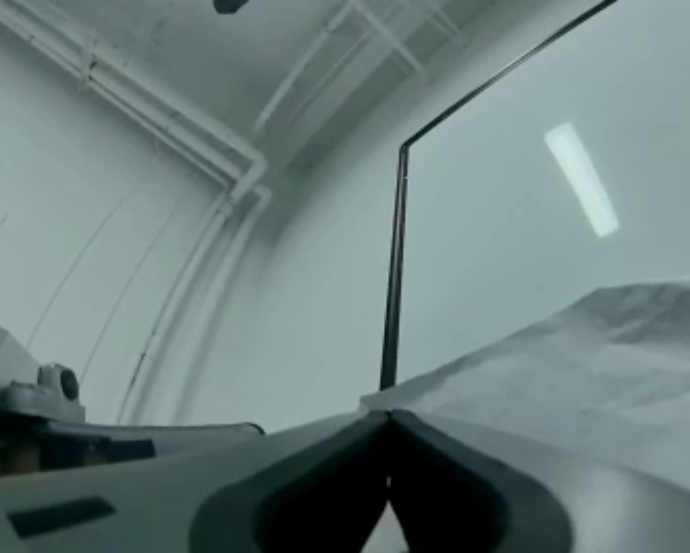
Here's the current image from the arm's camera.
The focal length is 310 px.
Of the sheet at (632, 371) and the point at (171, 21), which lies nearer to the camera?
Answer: It looks like the sheet at (632, 371) is nearer.
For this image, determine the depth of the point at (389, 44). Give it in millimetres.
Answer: Estimated at 1669 millimetres.
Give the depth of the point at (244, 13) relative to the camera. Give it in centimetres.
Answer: About 179.2 centimetres from the camera.
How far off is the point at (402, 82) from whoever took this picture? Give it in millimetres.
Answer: Roughly 1969 millimetres from the viewpoint.
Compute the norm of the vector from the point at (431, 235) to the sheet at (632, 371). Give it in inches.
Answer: The distance is about 9.7 inches.
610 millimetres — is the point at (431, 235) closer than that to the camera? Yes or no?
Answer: Yes.
